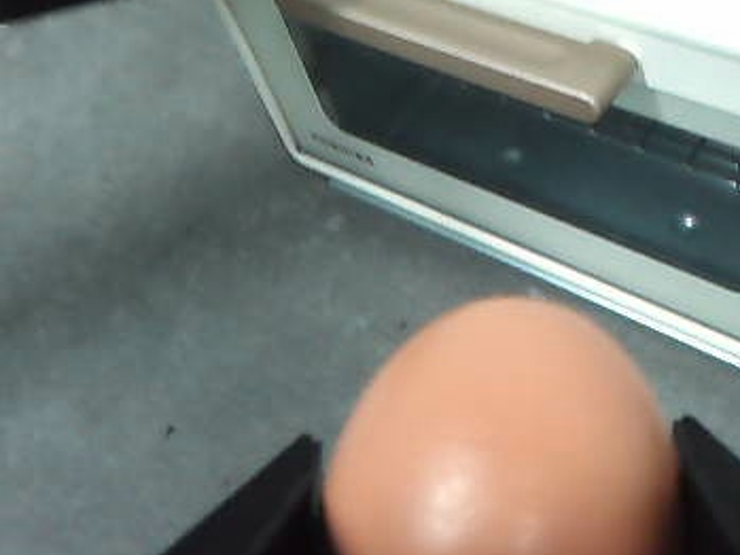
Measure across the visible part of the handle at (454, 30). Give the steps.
Real span ≈ 2.4 cm
Endpoints: (442, 70), (463, 6)
Span in the image = √((463 - 442)² + (70 - 6)²) = 67 px
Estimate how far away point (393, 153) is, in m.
0.472
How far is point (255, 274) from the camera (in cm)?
51.8
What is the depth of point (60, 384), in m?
0.492
